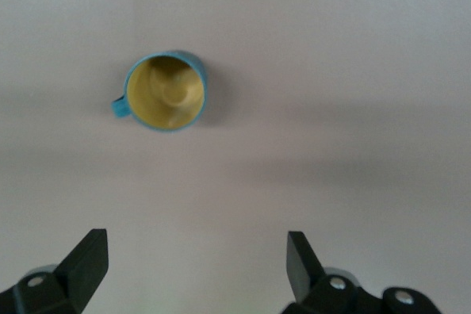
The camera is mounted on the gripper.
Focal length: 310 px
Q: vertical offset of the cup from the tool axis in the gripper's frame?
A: 8.2 centimeters up
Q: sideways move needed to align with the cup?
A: 6.0 centimeters left
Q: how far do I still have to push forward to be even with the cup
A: around 25.1 centimeters
